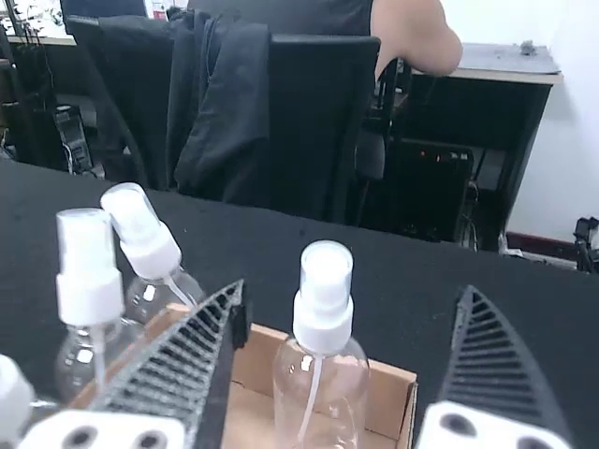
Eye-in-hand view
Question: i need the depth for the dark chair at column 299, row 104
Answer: Roughly 0.638m.

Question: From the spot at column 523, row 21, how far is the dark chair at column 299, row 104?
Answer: Roughly 1.373m.

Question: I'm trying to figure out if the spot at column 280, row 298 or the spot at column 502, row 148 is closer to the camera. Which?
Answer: The spot at column 280, row 298.

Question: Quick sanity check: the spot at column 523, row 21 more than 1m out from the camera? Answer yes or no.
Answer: Yes.

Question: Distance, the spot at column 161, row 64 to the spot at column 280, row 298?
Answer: Roughly 0.452m.

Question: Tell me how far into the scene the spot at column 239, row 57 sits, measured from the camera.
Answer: Roughly 0.571m.

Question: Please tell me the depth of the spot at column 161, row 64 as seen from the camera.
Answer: Roughly 0.620m.

